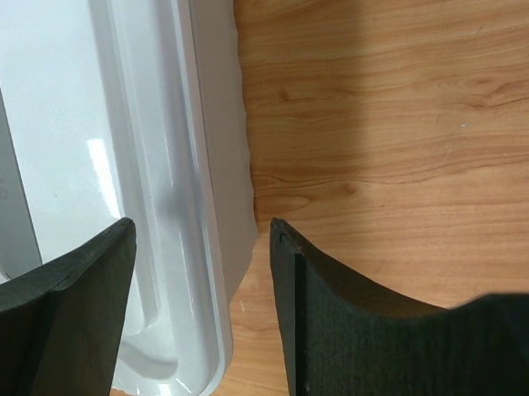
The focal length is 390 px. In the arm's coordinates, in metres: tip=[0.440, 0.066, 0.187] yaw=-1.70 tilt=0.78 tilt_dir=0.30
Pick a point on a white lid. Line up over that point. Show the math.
White lid: pixel (88, 31)
Where the gripper would land: (292, 167)
Gap right in the image ≈ -0.050 m
Gap up in the image ≈ 0.074 m
Image right, in the arm's axes = (cos(yaw), sin(yaw)) = (cos(-1.70), sin(-1.70)) = (-0.129, -0.992)
Image up, in the arm's axes = (-sin(yaw), cos(yaw)) = (0.992, -0.129)
Move = gap right * image right + gap up * image up = -0.050 * (-0.129, -0.992) + 0.074 * (0.992, -0.129) = (0.080, 0.040) m
New position = tip + move = (0.440, 0.066) + (0.080, 0.040) = (0.520, 0.106) m
Length of the move = sqrt(0.080^2 + 0.040^2) = 0.089 m
Lined up already (within 0.02 m)? 0.089 >= 0.02, so no
